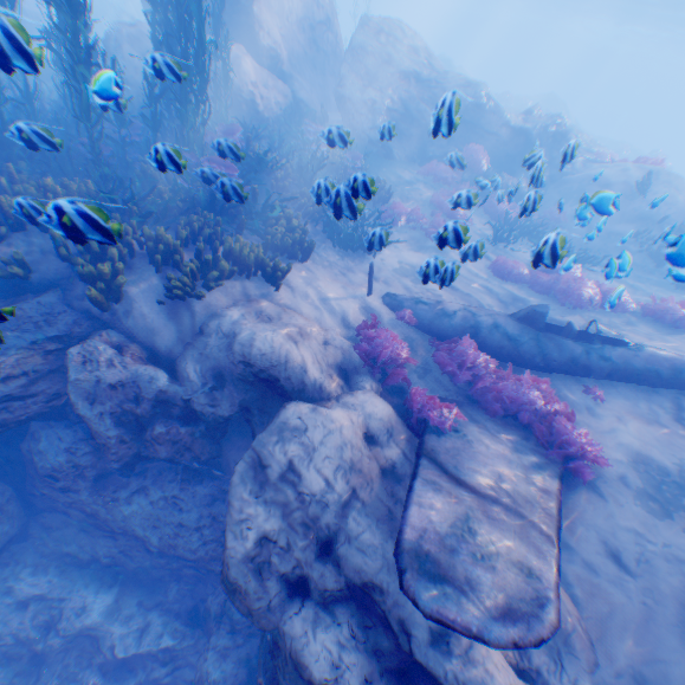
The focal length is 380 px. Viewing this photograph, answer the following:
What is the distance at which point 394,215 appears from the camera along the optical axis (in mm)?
13278

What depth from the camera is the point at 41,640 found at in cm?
790

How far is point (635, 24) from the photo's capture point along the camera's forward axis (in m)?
44.1

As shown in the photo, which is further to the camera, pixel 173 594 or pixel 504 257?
pixel 504 257

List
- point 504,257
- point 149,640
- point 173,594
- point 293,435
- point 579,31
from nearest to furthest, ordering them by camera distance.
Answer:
1. point 293,435
2. point 149,640
3. point 173,594
4. point 504,257
5. point 579,31

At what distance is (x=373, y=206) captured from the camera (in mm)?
14044

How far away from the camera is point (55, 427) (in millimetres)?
7157

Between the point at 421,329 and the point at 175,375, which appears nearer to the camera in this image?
the point at 175,375

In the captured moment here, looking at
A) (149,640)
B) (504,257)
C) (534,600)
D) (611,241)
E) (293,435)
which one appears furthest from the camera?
(611,241)

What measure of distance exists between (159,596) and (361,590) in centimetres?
624

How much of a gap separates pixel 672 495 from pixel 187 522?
8.58 metres

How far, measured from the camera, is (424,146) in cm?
1764

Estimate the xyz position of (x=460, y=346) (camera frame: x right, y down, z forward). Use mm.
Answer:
(2519, 76, 7947)

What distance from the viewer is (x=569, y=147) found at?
6.02m

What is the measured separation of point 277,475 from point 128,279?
456cm

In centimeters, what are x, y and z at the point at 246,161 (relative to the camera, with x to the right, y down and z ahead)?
(-275, -524, 1109)

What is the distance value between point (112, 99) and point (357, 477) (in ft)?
20.2

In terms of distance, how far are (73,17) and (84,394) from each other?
690cm

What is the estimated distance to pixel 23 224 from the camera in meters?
7.13

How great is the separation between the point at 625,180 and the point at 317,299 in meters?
16.9

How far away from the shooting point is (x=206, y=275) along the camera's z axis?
24.6 feet

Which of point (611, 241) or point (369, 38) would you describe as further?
point (369, 38)

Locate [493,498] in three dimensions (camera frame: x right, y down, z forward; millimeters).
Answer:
(2113, 2171, 5187)
